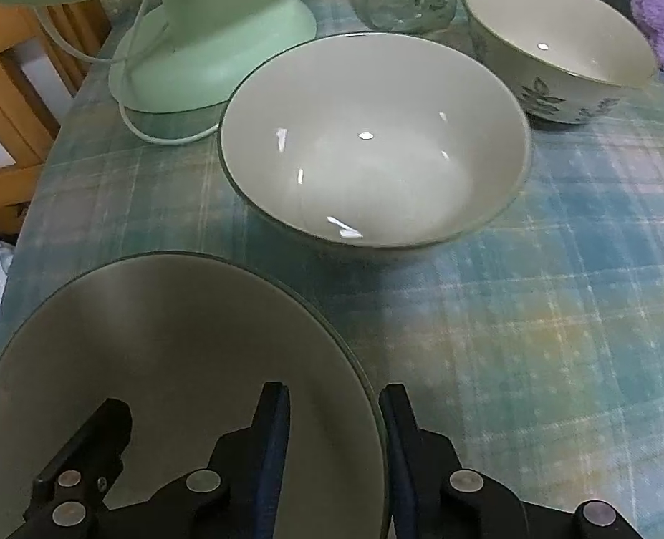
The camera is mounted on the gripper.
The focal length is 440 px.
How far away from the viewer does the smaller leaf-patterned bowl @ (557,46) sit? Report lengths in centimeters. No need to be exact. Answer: 25 centimeters.
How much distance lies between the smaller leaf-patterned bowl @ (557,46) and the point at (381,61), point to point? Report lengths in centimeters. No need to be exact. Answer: 15 centimeters.
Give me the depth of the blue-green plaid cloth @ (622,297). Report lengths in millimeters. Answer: 196 millimeters.
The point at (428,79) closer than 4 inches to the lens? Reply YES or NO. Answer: NO.
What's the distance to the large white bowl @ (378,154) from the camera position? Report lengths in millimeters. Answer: 217 millimeters.
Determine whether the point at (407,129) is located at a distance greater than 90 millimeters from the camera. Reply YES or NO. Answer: YES.
